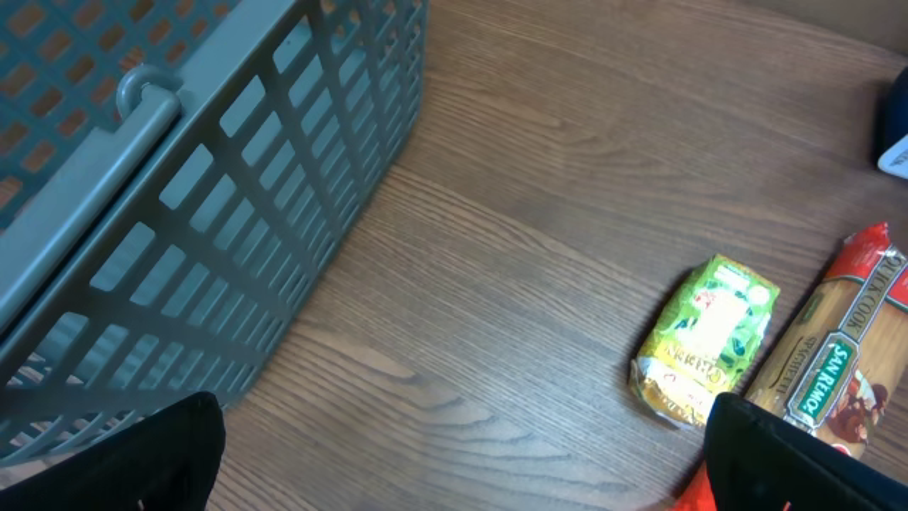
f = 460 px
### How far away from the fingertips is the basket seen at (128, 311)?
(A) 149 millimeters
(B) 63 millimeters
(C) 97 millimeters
(A)

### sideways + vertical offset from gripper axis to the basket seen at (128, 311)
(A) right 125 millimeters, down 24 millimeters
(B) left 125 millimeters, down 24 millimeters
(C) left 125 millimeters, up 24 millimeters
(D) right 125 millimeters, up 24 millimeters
(B)

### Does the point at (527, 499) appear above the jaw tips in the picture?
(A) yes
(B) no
(B)

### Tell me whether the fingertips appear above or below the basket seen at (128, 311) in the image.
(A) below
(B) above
(A)

